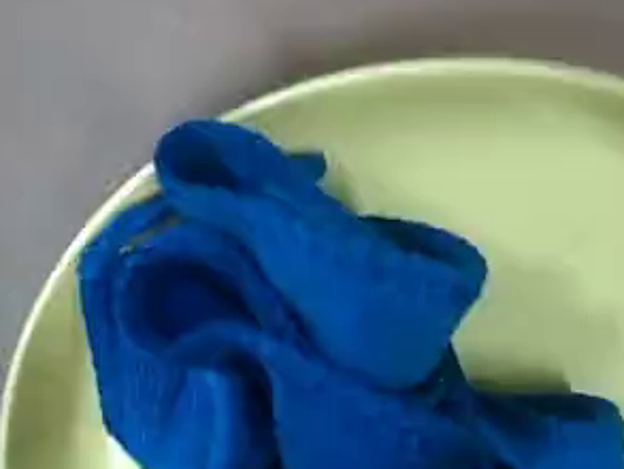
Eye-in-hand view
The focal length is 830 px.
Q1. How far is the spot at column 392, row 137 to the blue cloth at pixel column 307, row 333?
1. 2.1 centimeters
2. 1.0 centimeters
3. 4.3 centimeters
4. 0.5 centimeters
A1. 3. 4.3 centimeters

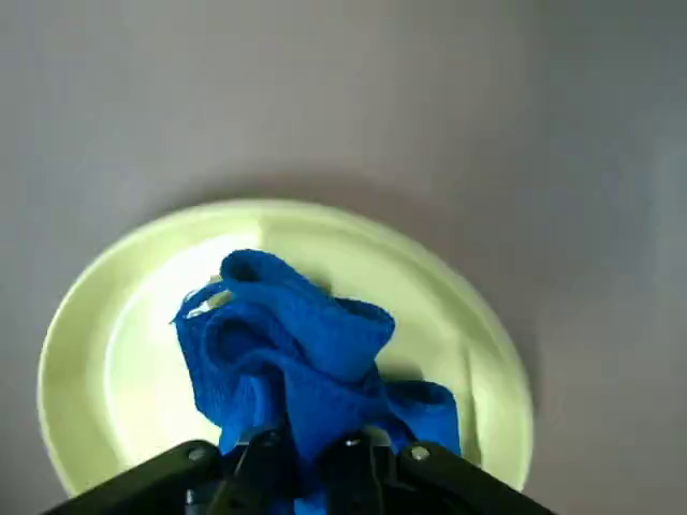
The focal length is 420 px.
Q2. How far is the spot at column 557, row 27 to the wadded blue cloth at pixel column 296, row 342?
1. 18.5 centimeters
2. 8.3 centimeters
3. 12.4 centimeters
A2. 3. 12.4 centimeters

